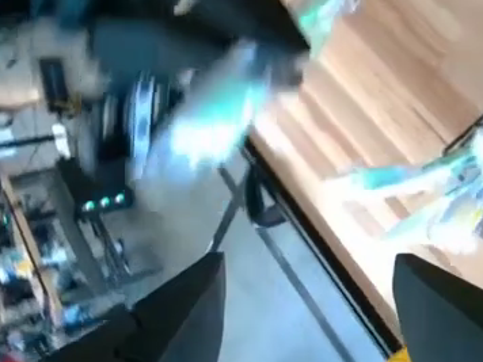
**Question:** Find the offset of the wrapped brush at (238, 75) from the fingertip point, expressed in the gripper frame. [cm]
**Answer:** Left 2.4 centimetres / up 4.4 centimetres / forward 5.7 centimetres

